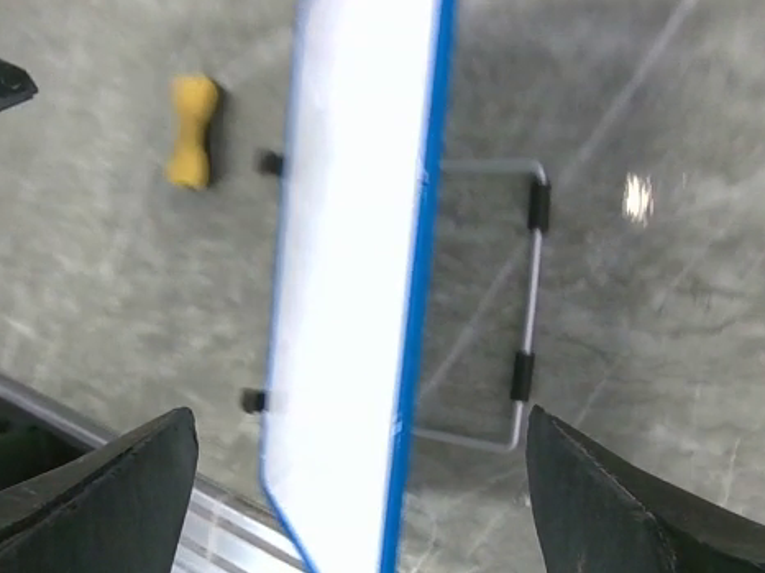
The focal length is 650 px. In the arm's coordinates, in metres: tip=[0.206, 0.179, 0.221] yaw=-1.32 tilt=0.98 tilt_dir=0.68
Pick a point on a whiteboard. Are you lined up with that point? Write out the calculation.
Whiteboard: at (376, 13)
Where the gripper would land if lowered straight down: (595, 374)
Gap right in the image ≈ -0.058 m
Gap up in the image ≈ 0.150 m
Image right, in the arm's axes = (cos(yaw), sin(yaw)) = (cos(-1.32), sin(-1.32)) = (0.248, -0.969)
Image up, in the arm's axes = (-sin(yaw), cos(yaw)) = (0.969, 0.248)
Move = gap right * image right + gap up * image up = -0.058 * (0.248, -0.969) + 0.150 * (0.969, 0.248) = (0.131, 0.093) m
Target = tip + move = (0.206, 0.179) + (0.131, 0.093) = (0.337, 0.272) m
Distance to move = sqrt(0.131^2 + 0.093^2) = 0.161 m
Lined up (within 0.02 m)? 0.161 >= 0.02, so no
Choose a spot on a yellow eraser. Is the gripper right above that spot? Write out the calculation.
Yellow eraser: at (197, 96)
Where the gripper would land if lowered straight down: (595, 374)
Gap right in the image ≈ -0.253 m
Gap up in the image ≈ 0.179 m
Image right, in the arm's axes = (cos(yaw), sin(yaw)) = (cos(-1.32), sin(-1.32)) = (0.248, -0.969)
Image up, in the arm's axes = (-sin(yaw), cos(yaw)) = (0.969, 0.248)
Move = gap right * image right + gap up * image up = -0.253 * (0.248, -0.969) + 0.179 * (0.969, 0.248) = (0.111, 0.290) m
Target = tip + move = (0.206, 0.179) + (0.111, 0.290) = (0.317, 0.469) m
Distance to move = sqrt(0.111^2 + 0.290^2) = 0.311 m
Lined up (within 0.02 m)? 0.311 >= 0.02, so no
